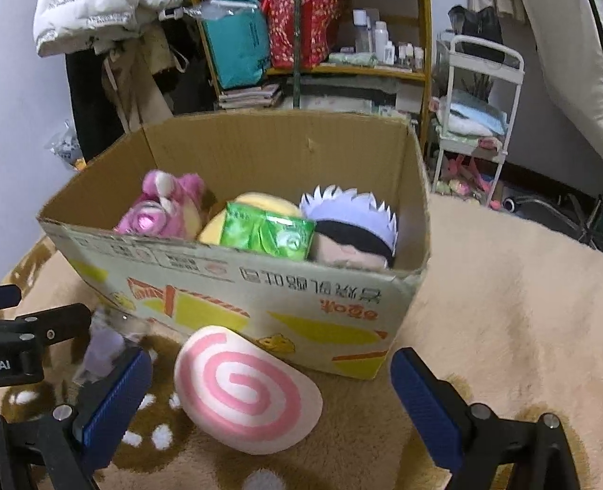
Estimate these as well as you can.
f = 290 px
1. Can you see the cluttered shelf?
yes
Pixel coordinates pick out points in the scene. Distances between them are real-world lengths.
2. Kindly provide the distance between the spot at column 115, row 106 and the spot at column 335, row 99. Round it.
around 0.75 m
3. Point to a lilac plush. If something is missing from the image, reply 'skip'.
column 103, row 345
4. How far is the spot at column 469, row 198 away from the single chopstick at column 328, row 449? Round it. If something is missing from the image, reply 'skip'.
skip
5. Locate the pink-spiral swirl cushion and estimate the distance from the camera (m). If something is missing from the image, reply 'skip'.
column 245, row 392, 0.13 m
